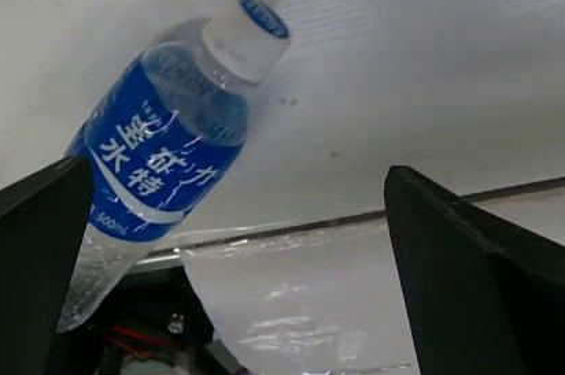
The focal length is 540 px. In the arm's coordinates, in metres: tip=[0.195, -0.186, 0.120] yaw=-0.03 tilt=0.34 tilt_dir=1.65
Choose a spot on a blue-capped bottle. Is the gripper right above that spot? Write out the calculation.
Blue-capped bottle: at (162, 138)
Where the gripper would land: (250, 60)
Error right in the image ≈ -0.034 m
Error up in the image ≈ -0.028 m
Image right, in the arm's axes = (cos(yaw), sin(yaw)) = (cos(-0.03), sin(-0.03)) = (1.000, -0.030)
Image up, in the arm's axes = (-sin(yaw), cos(yaw)) = (0.030, 1.000)
Move = error right * image right + error up * image up = -0.034 * (1.000, -0.030) + (-0.028) * (0.030, 1.000) = (-0.035, -0.027) m
New position = tip + move = (0.195, -0.186) + (-0.035, -0.027) = (0.160, -0.213) m
Distance to move = sqrt((-0.035)^2 + (-0.027)^2) = 0.044 m
Lined up (within 0.02 m)? 0.044 >= 0.02, so no
